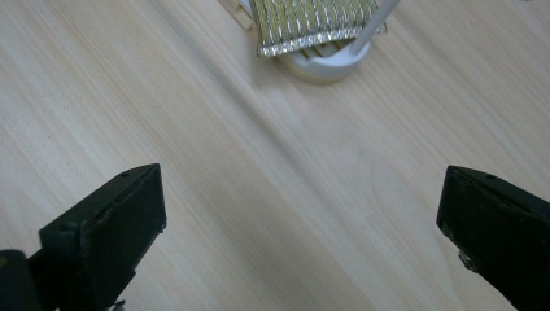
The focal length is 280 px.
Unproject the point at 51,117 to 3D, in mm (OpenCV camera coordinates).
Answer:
(-145, -25, 181)

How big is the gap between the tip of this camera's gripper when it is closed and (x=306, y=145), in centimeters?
9.4

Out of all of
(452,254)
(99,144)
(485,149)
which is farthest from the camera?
(485,149)

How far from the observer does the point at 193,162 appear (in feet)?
0.618

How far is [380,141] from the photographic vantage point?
214 millimetres

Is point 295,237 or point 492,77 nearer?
point 295,237

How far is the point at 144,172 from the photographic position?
0.261 feet

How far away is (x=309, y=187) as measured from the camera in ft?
0.647

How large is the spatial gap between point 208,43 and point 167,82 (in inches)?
1.69

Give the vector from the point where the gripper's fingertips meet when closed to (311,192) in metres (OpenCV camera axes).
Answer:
(0.017, 0.019, 0.084)

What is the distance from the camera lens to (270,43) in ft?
0.611

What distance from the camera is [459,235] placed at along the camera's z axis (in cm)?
7.9

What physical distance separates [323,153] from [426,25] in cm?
15.9

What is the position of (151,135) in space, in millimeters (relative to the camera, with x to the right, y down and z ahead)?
(-83, -13, 188)

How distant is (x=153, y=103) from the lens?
0.636 feet

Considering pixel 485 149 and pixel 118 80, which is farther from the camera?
pixel 485 149

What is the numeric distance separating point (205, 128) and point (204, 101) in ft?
0.067

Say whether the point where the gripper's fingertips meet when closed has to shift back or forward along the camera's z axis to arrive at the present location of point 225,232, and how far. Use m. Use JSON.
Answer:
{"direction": "forward", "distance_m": 0.069}

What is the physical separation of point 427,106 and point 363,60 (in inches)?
2.53

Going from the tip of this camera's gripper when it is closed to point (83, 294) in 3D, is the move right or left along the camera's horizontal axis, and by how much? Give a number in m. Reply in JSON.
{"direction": "left", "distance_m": 0.048}

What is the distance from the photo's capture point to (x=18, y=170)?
0.171 m

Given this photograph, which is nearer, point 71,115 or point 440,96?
point 71,115

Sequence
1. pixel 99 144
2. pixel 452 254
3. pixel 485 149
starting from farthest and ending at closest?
pixel 485 149 > pixel 452 254 > pixel 99 144

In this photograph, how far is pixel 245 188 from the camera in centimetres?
19.0

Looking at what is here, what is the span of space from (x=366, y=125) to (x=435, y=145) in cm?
5.9

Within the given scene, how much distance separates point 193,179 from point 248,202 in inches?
1.54

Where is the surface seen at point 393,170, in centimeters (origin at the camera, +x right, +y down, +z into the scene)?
(8.9, 1.1, 21.0)
